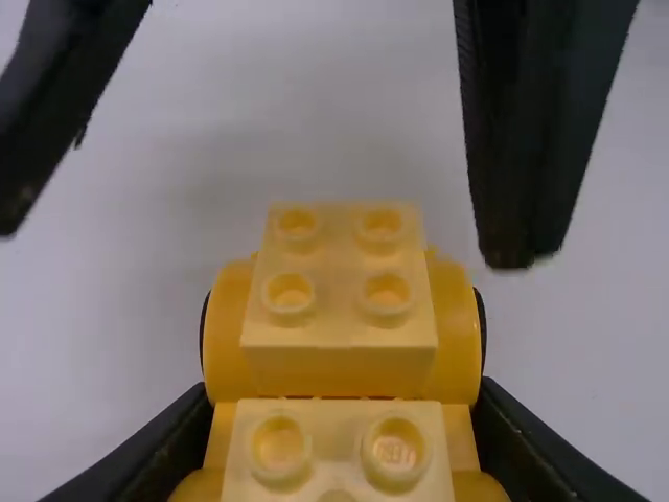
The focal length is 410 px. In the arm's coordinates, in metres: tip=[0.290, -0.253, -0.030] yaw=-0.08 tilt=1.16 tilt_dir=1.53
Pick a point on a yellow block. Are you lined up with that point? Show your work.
Yellow block: at (324, 450)
Where the gripper would land, going straight down: (345, 403)
Error right in the picture ≈ -0.002 m
Error up in the picture ≈ -0.018 m
Picture right, in the arm's axes = (cos(yaw), sin(yaw)) = (cos(-0.08), sin(-0.08)) = (0.997, -0.080)
Picture up, in the arm's axes = (-sin(yaw), cos(yaw)) = (0.080, 0.997)
Move = error right · picture right + error up · picture up = -0.002 · (0.997, -0.080) + (-0.018) · (0.080, 0.997) = (-0.003, -0.018) m
Goal = tip + move = (0.290, -0.253) + (-0.003, -0.018) = (0.287, -0.271) m
Length of the move = √((-0.003)² + (-0.018)²) = 0.018 m
Lined up (within 0.02 m)? 0.018 < 0.02, so yes
